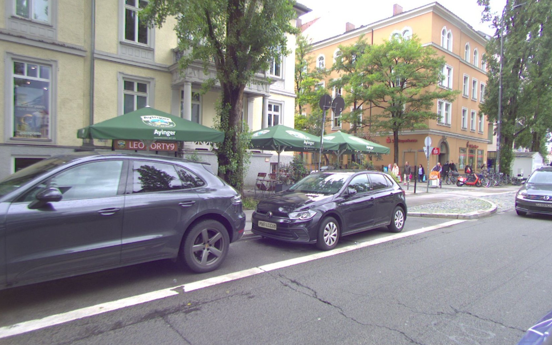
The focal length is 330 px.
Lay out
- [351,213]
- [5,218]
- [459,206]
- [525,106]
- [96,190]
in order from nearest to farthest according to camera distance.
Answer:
[5,218] → [96,190] → [351,213] → [459,206] → [525,106]

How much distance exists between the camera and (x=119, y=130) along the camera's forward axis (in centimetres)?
809

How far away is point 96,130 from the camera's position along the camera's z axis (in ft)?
25.5

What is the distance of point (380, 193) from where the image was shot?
712 cm

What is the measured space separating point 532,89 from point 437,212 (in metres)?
26.9

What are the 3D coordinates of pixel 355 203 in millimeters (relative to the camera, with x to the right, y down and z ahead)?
(1562, 592, 6499)

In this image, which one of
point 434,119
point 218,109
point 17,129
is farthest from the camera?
point 434,119

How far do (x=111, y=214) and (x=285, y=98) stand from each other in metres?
17.7

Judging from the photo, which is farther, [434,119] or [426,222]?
[434,119]

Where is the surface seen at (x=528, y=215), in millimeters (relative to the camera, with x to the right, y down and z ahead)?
(7968, 1313, 10467)

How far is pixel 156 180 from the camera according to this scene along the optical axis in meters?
4.42

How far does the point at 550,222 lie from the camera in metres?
9.24

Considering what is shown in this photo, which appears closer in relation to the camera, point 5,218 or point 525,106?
point 5,218

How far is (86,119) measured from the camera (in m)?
13.8

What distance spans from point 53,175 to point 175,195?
1.35 metres

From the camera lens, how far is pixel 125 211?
3.90m

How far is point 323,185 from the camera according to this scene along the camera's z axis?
26.7 feet

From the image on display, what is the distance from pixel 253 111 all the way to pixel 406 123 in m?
19.7

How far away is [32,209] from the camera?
3306mm

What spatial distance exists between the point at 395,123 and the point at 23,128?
1139 inches

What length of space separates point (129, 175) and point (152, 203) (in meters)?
0.44

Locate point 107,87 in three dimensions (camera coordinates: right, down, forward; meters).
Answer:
(-7.25, -3.50, 14.10)

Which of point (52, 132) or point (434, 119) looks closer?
point (52, 132)
